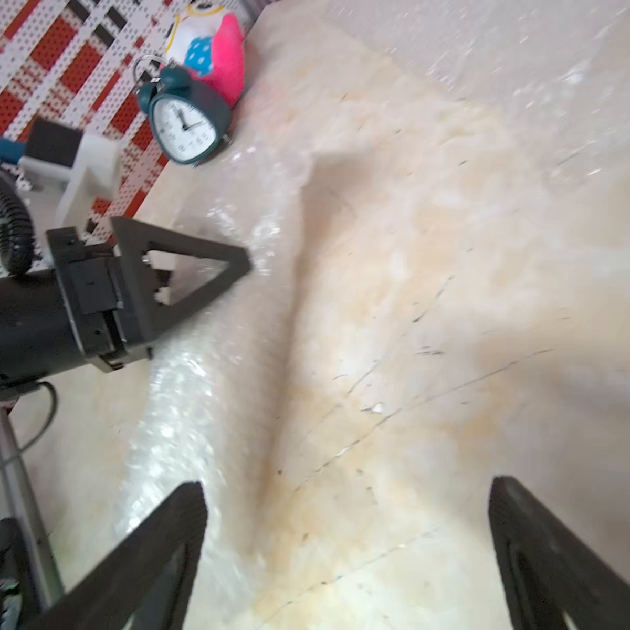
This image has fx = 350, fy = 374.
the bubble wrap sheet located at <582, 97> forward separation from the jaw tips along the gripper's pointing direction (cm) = 19.9
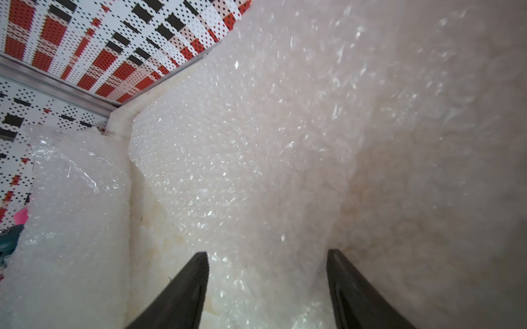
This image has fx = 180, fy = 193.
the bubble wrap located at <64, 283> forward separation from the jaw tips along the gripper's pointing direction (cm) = 4.4
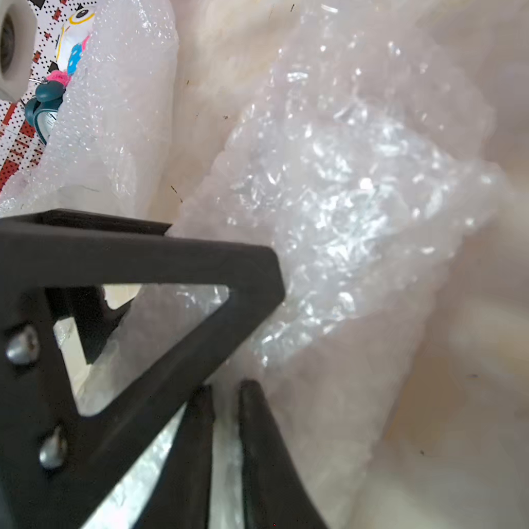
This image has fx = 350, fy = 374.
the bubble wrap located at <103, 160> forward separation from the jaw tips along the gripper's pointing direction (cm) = 20.1
